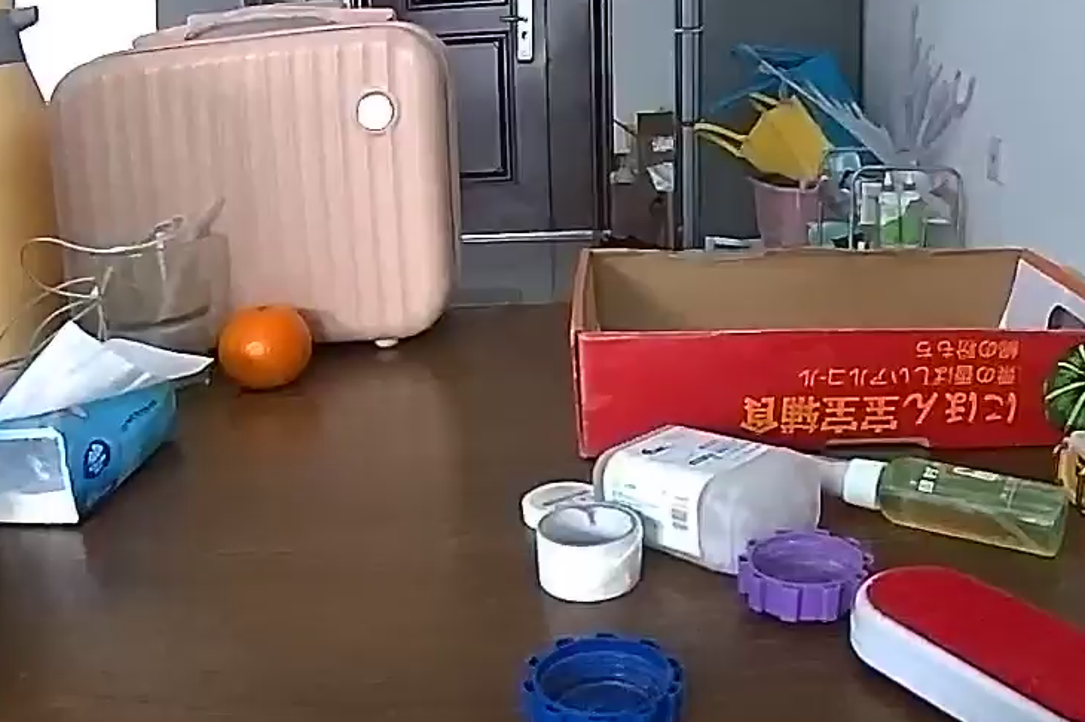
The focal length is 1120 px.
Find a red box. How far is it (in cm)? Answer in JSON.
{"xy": [798, 348], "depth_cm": 58.1}
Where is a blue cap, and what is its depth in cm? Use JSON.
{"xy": [601, 697], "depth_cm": 38.2}
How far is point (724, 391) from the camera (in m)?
0.59
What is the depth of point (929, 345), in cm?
58.6
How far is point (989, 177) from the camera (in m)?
2.19
